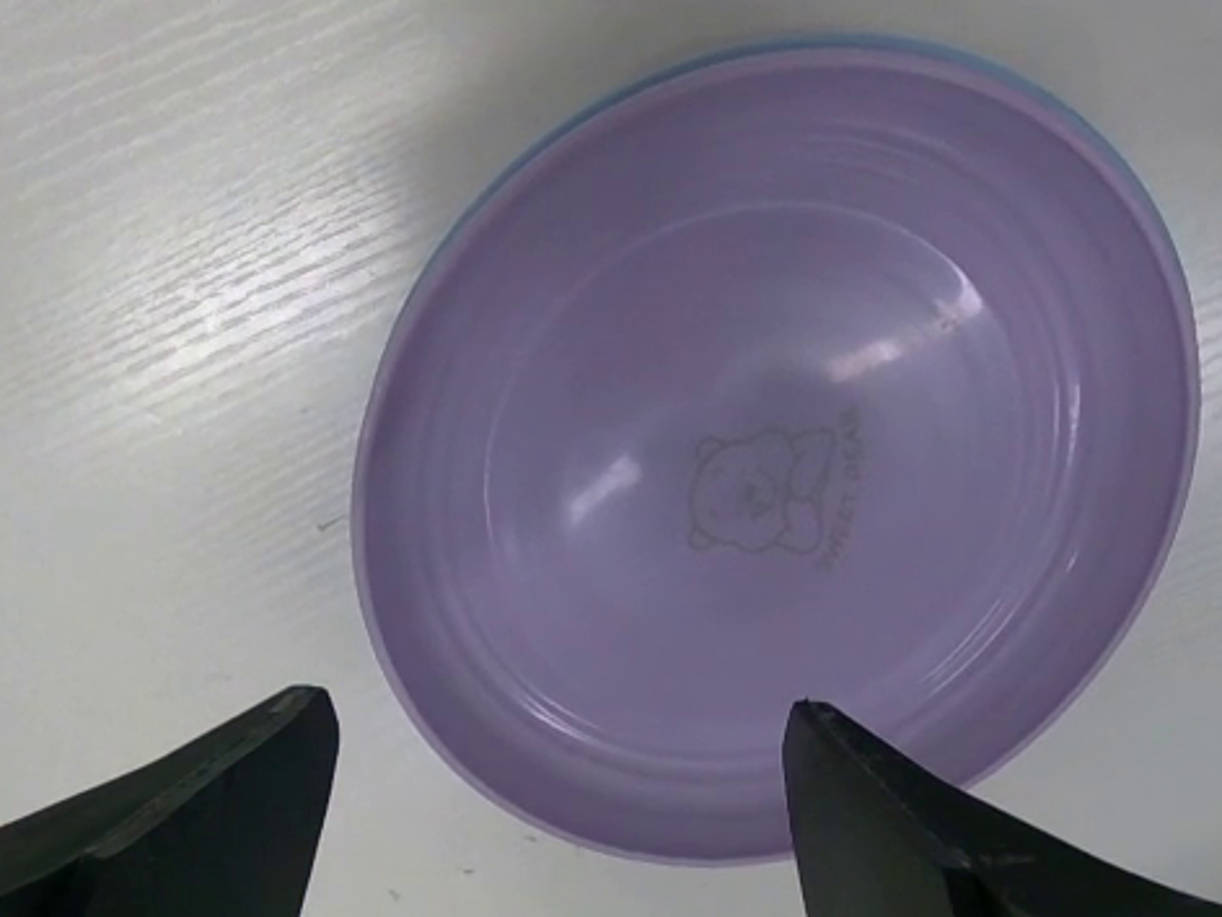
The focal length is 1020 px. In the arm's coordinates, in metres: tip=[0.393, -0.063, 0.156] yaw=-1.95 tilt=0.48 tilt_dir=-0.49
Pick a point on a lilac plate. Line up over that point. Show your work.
Lilac plate: pixel (785, 392)
Going straight down, the gripper lands at: (546, 507)
Error right in the picture ≈ 0.056 m
Error up in the picture ≈ 0.025 m
Picture right, in the arm's axes = (cos(yaw), sin(yaw)) = (cos(-1.95), sin(-1.95)) = (-0.370, -0.929)
Picture up, in the arm's axes = (-sin(yaw), cos(yaw)) = (0.929, -0.370)
Move = error right * picture right + error up * picture up = 0.056 * (-0.370, -0.929) + 0.025 * (0.929, -0.370) = (0.003, -0.061) m
Target = tip + move = (0.393, -0.063) + (0.003, -0.061) = (0.396, -0.124) m
Distance to move = sqrt(0.003^2 + (-0.061)^2) = 0.061 m
Lined up already (within 0.02 m)? 0.061 >= 0.02, so no
